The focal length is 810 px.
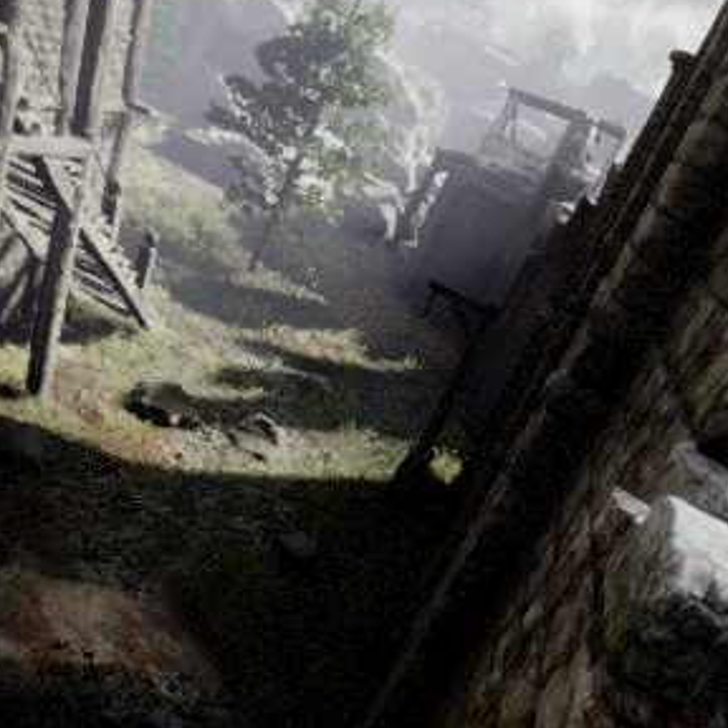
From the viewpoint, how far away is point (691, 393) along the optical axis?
414 cm

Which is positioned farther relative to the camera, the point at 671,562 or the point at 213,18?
the point at 213,18

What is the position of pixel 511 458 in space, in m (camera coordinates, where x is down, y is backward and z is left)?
(0.96, -7.74, -1.42)

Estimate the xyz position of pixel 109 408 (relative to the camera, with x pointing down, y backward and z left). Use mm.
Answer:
(1048, -16834, 5203)

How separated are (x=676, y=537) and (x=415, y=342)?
26854 mm

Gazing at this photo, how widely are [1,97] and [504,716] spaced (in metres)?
12.0

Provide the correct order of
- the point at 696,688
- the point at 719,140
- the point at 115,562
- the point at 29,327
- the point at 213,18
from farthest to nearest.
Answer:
the point at 213,18 → the point at 29,327 → the point at 115,562 → the point at 719,140 → the point at 696,688

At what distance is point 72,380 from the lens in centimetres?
1720

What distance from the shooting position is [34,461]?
45.8ft

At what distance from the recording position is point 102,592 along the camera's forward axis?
11953 mm

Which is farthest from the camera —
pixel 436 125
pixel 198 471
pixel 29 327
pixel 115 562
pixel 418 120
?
pixel 436 125

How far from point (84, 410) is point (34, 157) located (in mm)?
4924

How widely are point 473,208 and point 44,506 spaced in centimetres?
2265

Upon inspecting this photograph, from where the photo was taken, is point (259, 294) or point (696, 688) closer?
point (696, 688)

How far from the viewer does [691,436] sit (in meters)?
3.72

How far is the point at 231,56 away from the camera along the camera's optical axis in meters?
39.9

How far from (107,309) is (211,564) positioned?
9.33 metres

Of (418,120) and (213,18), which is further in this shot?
(418,120)

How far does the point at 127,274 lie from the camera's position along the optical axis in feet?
57.4

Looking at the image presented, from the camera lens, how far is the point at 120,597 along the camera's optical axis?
12.0 metres

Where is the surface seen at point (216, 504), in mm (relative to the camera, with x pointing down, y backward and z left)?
(2773, -15317, 2842)

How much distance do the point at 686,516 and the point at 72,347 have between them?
698 inches

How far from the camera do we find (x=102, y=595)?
39.0 ft
